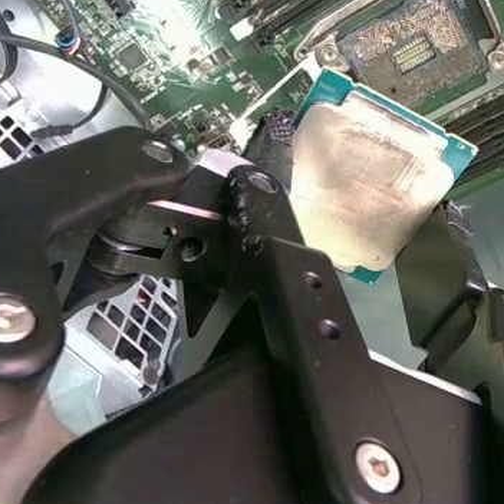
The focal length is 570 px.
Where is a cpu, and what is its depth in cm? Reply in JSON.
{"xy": [365, 175], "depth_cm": 14.1}
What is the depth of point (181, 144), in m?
0.31
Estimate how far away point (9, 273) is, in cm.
6.8
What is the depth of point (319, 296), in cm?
8.3
